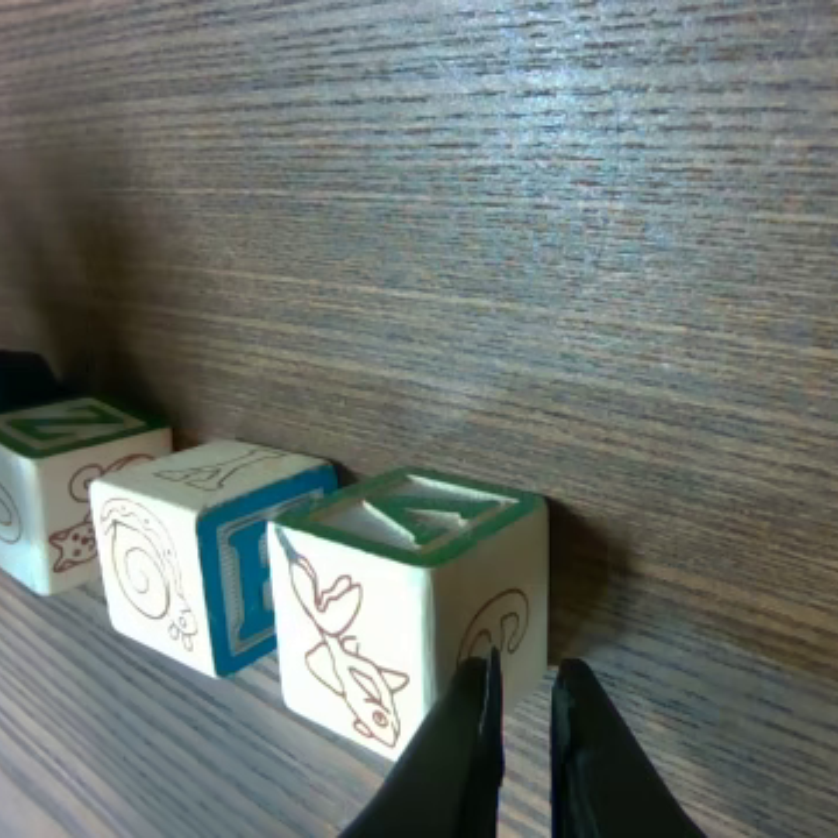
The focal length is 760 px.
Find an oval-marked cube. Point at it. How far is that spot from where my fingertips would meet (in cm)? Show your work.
Where the fingertips would meet: at (524, 694), depth ≈ 9.5 cm
Oval-marked cube: at (410, 559), depth ≈ 9.3 cm
Forward = object depth - fingertip depth = 9.3 - 9.5 = -0.2 cm
Right of the fingertips ≈ -1.4 cm
Down from the fingertips ≈ -1.7 cm
Distance = √(forward² + right² + down²) = √((-0.2)² + (-1.4)² + (-1.7)²) = 2.2 cm
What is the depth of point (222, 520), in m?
0.12
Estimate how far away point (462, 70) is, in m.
0.11
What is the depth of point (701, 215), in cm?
9.3
